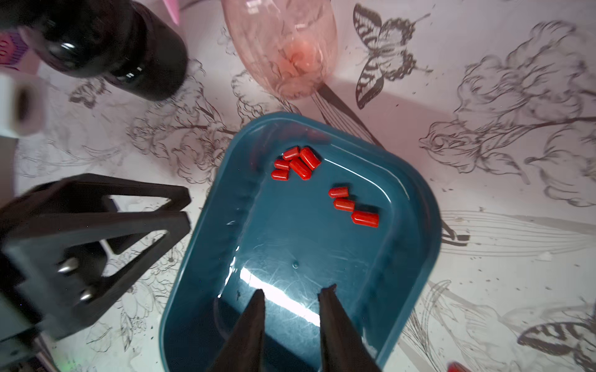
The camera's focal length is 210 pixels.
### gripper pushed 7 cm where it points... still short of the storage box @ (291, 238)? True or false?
True

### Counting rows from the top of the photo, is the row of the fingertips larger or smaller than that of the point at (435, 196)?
Larger

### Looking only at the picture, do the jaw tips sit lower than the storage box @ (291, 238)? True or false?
True

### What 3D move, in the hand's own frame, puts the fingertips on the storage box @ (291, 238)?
0.3 cm to the left / 5.9 cm down / 10.9 cm forward

